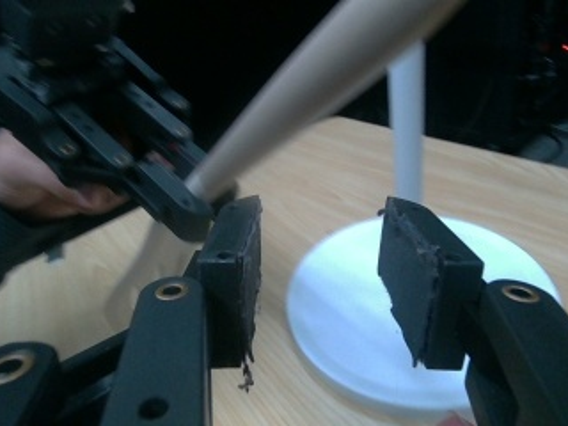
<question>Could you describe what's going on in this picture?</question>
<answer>A black gripper reaches over a light wooden table, with a round white disc with an upright white post behind its jaws. On the left, another black mechanical gripper is by a long, pale, blurry stick-like object, and part of a person's hand is visible near it. The background is mostly dark.</answer>
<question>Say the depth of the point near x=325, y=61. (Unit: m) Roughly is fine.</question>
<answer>0.09 m</answer>
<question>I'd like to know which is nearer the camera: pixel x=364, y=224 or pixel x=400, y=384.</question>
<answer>Pixel x=400, y=384</answer>
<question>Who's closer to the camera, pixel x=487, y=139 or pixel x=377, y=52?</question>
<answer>Pixel x=377, y=52</answer>
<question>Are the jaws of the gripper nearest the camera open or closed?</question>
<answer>The jaws are open.</answer>
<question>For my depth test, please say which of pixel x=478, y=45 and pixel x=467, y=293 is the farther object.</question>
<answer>Pixel x=478, y=45</answer>
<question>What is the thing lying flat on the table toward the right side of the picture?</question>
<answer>A round white disc, like a base</answer>
